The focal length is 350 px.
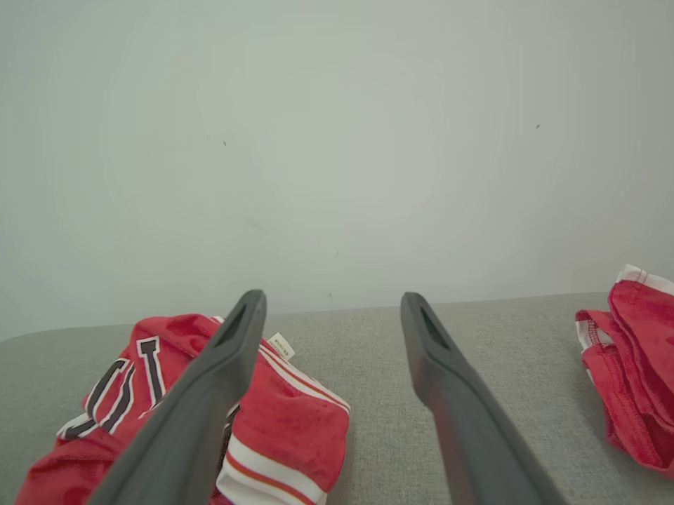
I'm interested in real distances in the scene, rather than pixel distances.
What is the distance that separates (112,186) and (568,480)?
0.851 m

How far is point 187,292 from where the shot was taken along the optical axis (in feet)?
2.545

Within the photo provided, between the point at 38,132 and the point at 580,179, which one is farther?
the point at 38,132

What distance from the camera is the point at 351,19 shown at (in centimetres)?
59.0

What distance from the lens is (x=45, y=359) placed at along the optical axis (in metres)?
0.456

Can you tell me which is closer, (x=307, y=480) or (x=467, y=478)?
(x=467, y=478)

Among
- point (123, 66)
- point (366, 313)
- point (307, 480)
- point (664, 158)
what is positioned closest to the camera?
point (307, 480)

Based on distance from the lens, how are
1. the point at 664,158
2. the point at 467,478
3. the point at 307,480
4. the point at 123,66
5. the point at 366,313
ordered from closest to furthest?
the point at 467,478, the point at 307,480, the point at 366,313, the point at 664,158, the point at 123,66

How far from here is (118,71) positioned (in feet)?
2.166

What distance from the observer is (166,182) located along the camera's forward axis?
70.9 cm

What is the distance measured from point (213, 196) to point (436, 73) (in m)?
0.465

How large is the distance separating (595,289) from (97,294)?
3.542 ft

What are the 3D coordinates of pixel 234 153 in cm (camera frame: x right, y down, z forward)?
(-19.6, -18.8, 67.4)

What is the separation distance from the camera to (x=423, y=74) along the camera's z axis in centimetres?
59.8

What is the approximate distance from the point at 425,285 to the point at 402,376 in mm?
420

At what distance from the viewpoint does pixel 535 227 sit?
64.2 cm

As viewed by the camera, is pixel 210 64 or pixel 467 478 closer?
pixel 467 478

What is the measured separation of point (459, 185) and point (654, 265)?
399 millimetres

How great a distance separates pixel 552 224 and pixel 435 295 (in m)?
0.249

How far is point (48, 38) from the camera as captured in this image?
659 mm

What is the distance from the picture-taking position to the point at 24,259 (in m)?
0.810

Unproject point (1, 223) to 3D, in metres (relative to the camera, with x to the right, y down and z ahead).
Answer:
(-0.784, -0.069, 0.789)

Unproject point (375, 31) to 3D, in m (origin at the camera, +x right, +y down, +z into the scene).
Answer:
(0.061, -0.360, 0.591)
